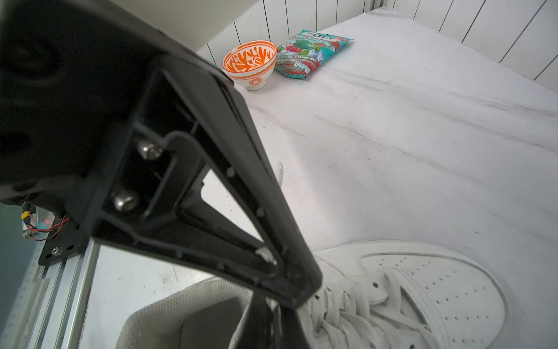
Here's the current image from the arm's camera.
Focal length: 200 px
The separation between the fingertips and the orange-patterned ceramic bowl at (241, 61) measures 0.444m.
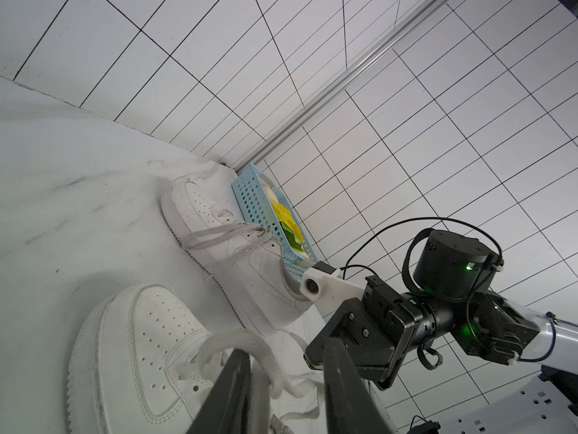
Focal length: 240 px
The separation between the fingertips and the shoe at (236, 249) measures 0.258m.
